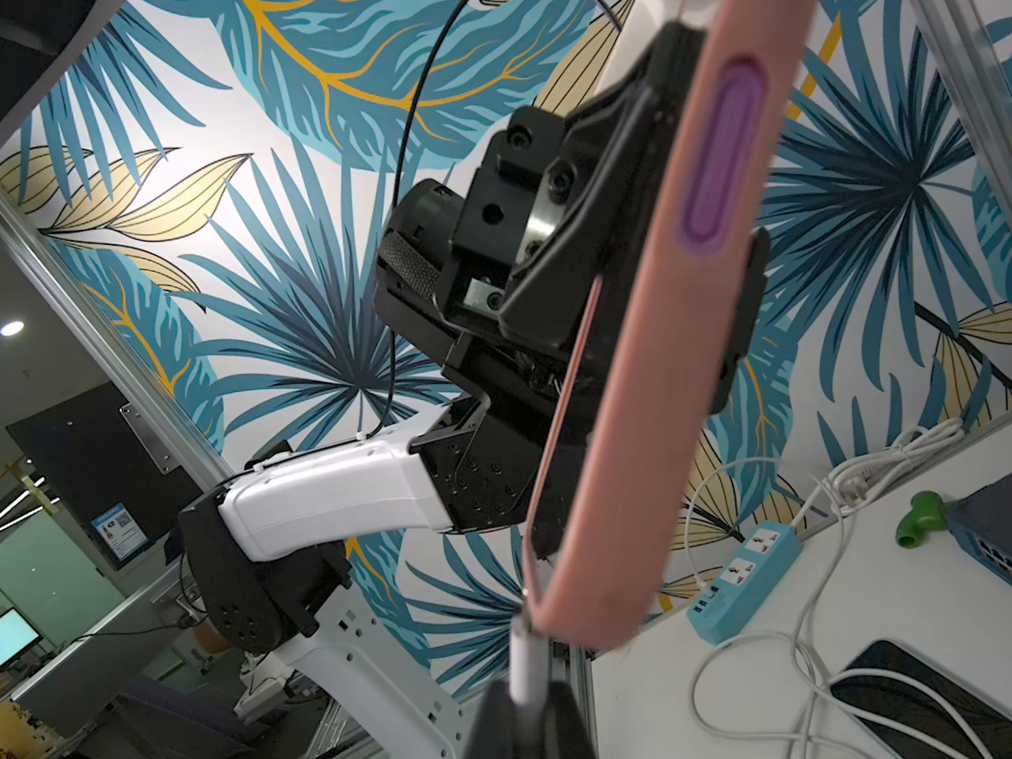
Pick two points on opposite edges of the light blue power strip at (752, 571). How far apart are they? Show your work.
Physical size: about 16.3 cm
Edge pixels: (701, 636), (789, 527)
Apparent size = sqrt((789 - 701)^2 + (636 - 527)^2) = 140 px
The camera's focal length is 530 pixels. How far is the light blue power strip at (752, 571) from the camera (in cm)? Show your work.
Distance from the camera = focal length * physical size / apparent size = 530 * 16.3 / 140 = 61.7 cm
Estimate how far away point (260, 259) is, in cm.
67.5
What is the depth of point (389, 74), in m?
0.60
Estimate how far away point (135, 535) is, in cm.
78.3
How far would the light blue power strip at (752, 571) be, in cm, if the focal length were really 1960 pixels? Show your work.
Distance from the camera = focal length * physical size / apparent size = 1960 * 16.3 / 140 = 228.2 cm
